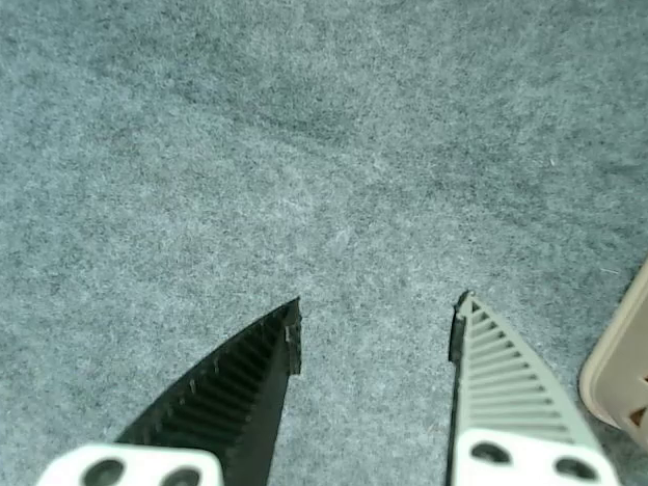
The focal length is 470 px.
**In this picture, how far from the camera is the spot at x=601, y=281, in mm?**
Estimated at 190 mm.

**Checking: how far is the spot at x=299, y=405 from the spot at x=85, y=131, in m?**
They're about 0.144 m apart.

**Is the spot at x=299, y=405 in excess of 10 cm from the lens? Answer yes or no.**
yes

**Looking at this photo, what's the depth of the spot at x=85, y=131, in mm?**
Close to 191 mm.

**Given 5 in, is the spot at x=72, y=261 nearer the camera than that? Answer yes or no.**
no

